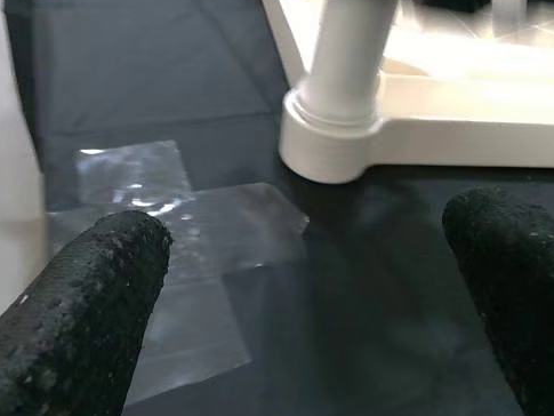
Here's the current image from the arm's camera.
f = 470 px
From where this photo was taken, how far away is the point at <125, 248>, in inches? The distance from the camera to the point at <125, 248> is 3 in.
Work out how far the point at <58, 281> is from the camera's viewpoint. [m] The point at <58, 281> sits 0.07 m from the camera.
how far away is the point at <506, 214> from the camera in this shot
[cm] From the viewpoint of this photo, the point at <506, 214> is 8 cm away.
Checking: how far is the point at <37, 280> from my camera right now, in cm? Along the camera's viewing axis, the point at <37, 280> is 7 cm out.
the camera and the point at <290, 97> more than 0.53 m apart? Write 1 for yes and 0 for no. 0
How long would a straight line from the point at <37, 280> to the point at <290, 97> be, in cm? The point at <37, 280> and the point at <290, 97> are 20 cm apart.
